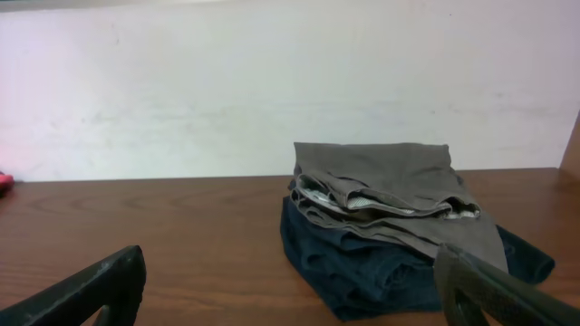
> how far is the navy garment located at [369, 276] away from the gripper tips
0.245 m.
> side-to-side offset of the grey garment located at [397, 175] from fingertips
Right: 0.162 m.
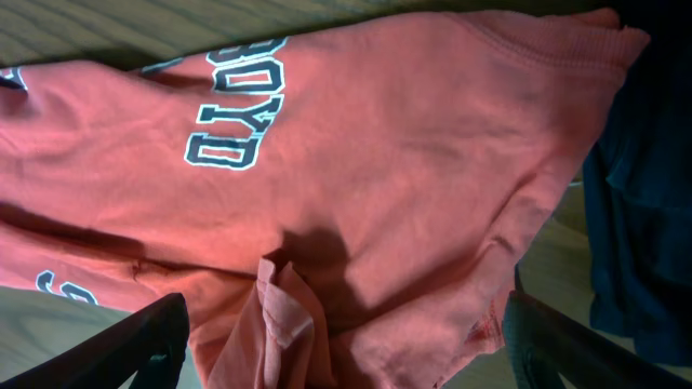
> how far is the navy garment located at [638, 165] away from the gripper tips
0.141 m.
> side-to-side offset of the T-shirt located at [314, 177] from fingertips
Left: 0.017 m.
